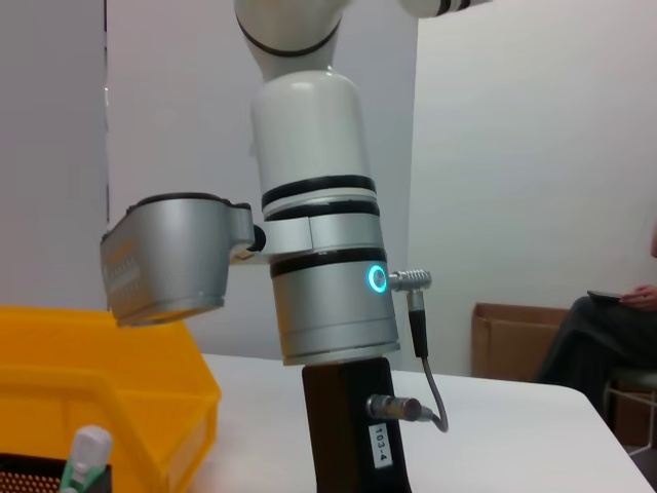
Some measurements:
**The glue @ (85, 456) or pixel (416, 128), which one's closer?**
The glue @ (85, 456), it seems.

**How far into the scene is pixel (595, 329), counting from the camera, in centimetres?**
Maybe 205.0 cm.

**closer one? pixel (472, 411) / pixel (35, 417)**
Pretty sure it's pixel (35, 417).

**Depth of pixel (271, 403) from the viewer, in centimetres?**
65.3 cm or so.

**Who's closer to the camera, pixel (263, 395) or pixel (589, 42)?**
Pretty sure it's pixel (263, 395).

